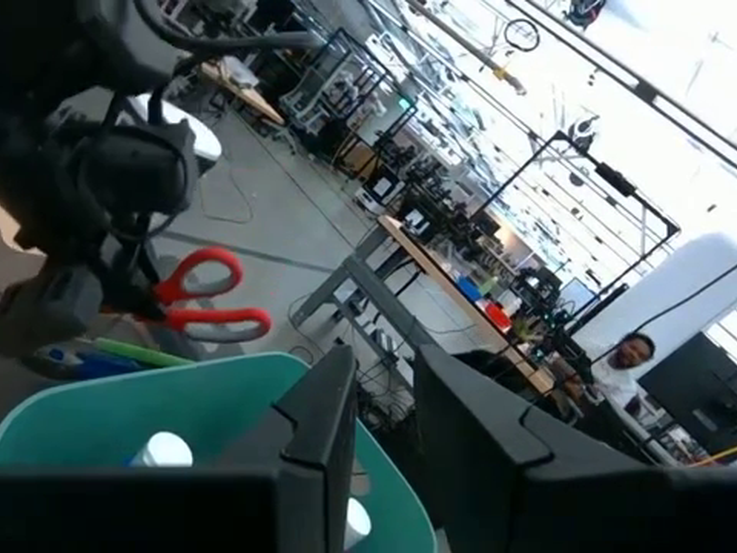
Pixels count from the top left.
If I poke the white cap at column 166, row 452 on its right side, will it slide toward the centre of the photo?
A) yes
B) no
B

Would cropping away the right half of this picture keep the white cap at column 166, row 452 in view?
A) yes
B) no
A

